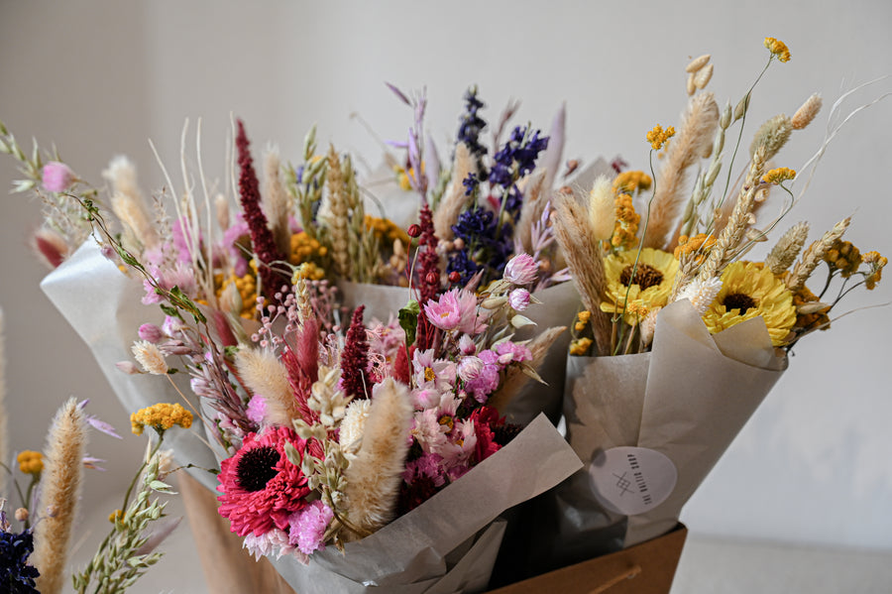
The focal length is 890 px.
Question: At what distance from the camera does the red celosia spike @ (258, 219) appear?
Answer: Approx. 61 centimetres

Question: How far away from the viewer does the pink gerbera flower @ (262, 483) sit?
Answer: Approx. 47 centimetres

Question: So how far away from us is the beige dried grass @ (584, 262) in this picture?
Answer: Approx. 55 centimetres

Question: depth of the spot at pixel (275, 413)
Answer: Approx. 49 centimetres

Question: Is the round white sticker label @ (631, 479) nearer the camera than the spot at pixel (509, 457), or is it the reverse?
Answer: The spot at pixel (509, 457)

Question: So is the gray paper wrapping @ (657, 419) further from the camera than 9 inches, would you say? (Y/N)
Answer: Y

